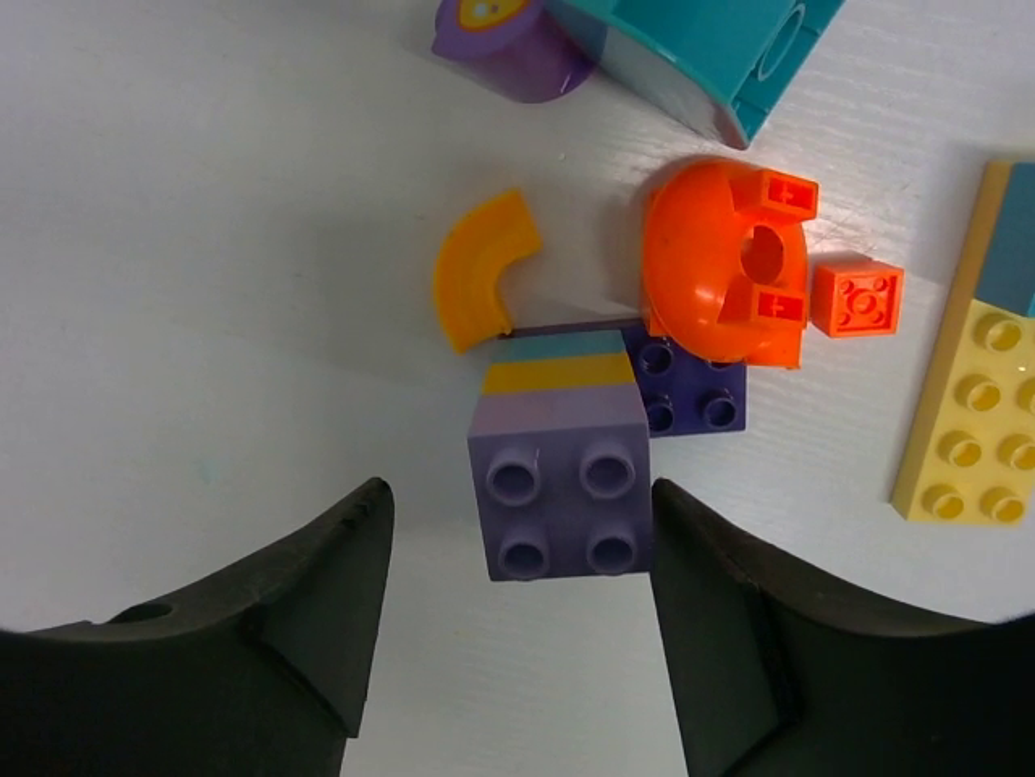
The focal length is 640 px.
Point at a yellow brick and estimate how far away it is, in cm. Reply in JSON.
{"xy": [605, 368], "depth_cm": 13.4}
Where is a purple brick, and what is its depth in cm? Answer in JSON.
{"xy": [558, 457], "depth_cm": 11.0}
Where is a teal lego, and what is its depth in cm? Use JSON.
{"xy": [717, 63], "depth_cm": 9.7}
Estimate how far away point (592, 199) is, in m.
0.158
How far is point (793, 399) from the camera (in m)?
0.175
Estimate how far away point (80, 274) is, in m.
0.170
